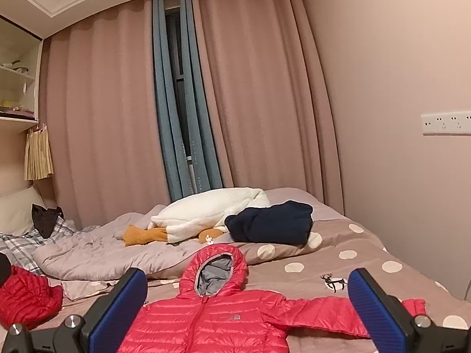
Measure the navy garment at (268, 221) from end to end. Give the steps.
Physical size ≈ 33.1 cm
Edge pixels: (225, 218), (312, 225)
Apparent size = √((312 - 225)² + (225 - 218)²) = 87 px
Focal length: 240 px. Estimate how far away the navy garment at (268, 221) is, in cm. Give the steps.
Depth = focal length · physical size / apparent size = 240 · 33.1 / 87 = 91.3 cm
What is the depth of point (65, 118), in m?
1.379
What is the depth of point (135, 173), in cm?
154.9
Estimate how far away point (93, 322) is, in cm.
6.9
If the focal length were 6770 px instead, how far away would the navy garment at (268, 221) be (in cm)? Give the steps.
Depth = focal length · physical size / apparent size = 6770 · 33.1 / 87 = 2575.7 cm
